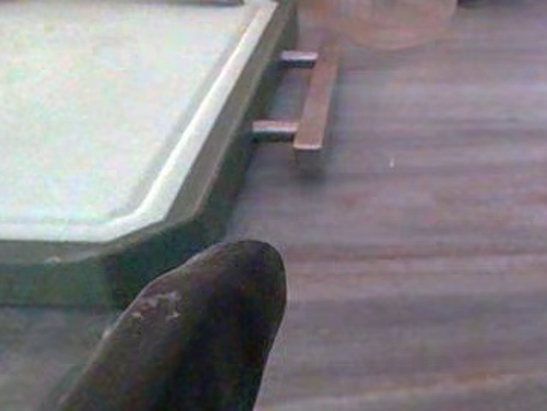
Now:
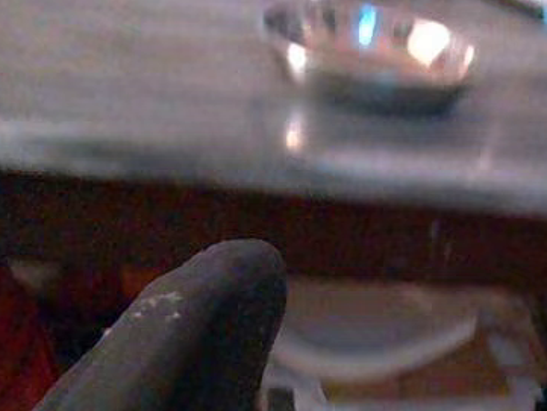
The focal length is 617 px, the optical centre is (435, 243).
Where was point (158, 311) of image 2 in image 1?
on the gripper
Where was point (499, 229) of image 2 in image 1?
out of view
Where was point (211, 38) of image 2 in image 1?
out of view
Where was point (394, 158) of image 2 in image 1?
out of view
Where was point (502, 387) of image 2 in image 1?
out of view
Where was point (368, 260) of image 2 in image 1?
out of view
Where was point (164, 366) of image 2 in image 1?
on the gripper
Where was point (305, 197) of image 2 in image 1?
out of view
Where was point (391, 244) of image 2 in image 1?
out of view
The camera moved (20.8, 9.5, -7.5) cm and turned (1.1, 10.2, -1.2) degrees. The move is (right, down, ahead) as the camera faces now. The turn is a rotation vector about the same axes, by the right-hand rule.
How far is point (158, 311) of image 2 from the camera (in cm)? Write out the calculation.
In image 1: it moves with the camera, so can't triangulate
Depth ~ 7.1 cm
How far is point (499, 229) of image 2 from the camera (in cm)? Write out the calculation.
In image 1: out of view, so can't triangulate
Depth ~ 34.2 cm
